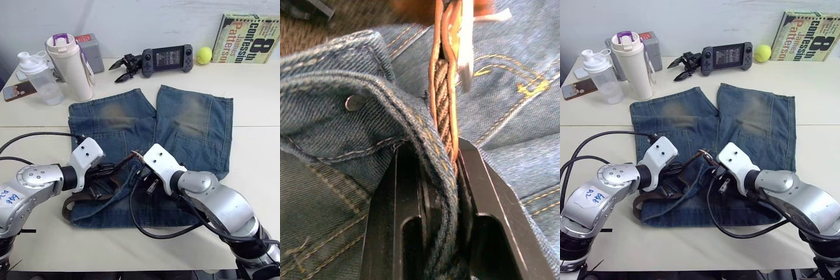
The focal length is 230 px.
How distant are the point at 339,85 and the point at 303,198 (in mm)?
70

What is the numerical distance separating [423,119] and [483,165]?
2.2 centimetres

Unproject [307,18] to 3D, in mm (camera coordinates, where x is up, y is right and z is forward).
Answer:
(68, -63, 125)

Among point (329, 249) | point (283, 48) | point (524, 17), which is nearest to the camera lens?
point (329, 249)

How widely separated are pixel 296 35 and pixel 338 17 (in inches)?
1.00

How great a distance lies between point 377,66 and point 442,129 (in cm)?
3.0

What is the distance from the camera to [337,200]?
10.7 cm

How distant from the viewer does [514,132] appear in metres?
0.128

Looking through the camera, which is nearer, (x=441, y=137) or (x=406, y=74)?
(x=441, y=137)

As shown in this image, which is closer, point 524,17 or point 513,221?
point 513,221

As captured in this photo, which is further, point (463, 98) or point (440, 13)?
point (463, 98)

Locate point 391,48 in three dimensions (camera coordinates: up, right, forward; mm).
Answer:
(55, -17, 137)

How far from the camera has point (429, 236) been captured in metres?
0.061

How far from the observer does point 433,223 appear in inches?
2.39

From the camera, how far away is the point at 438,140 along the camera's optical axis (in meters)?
0.063

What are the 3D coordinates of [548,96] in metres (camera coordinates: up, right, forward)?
(0.026, 0.076, 0.136)

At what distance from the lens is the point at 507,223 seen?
56 millimetres

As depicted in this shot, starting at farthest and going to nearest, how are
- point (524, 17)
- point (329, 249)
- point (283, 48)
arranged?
point (524, 17), point (283, 48), point (329, 249)

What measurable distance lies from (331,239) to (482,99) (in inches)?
4.14

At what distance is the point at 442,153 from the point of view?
0.062 meters

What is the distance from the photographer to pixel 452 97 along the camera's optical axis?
7.0cm

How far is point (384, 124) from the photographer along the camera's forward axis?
0.080 metres
